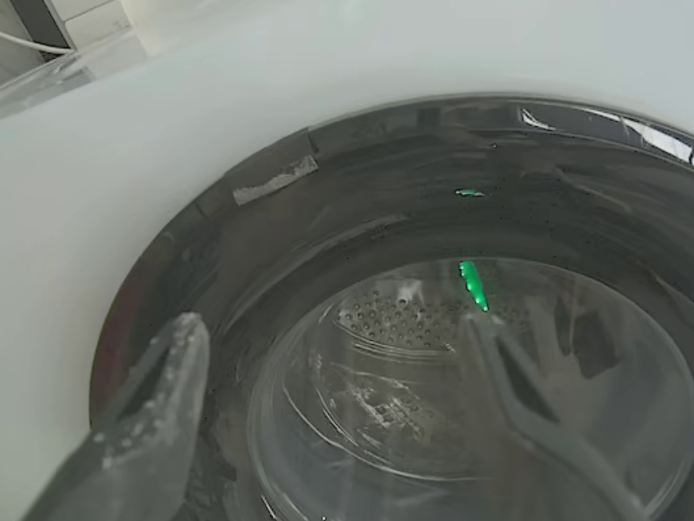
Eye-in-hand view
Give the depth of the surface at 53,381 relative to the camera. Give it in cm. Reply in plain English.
About 45.6 cm.
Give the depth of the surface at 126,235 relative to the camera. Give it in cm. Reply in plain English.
About 38.8 cm.
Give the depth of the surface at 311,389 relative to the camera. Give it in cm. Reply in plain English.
About 47.9 cm.
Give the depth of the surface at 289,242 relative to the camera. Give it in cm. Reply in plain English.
About 35.3 cm.
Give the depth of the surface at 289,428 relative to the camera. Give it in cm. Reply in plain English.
About 48.1 cm.
